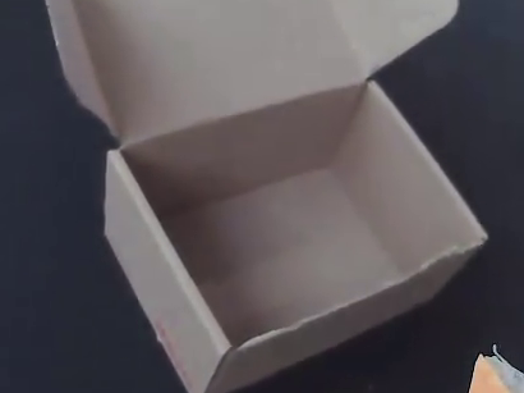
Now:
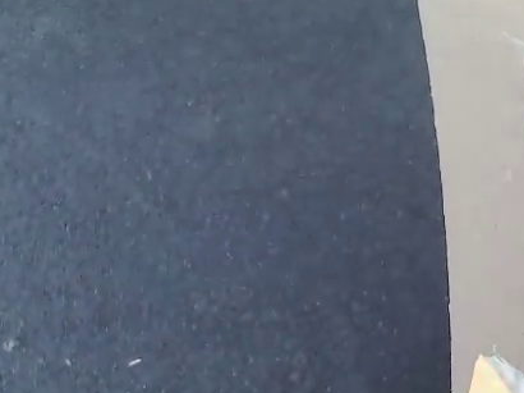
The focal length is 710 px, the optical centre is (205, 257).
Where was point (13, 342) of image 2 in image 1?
out of view
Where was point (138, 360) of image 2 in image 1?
out of view
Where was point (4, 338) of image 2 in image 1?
out of view
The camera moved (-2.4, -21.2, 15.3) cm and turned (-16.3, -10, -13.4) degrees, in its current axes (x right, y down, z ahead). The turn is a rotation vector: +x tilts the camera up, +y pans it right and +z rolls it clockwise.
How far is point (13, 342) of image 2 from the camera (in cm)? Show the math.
In image 1: out of view, so can't triangulate
Depth ≈ 26.4 cm
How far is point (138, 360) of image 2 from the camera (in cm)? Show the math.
In image 1: out of view, so can't triangulate
Depth ≈ 26.6 cm
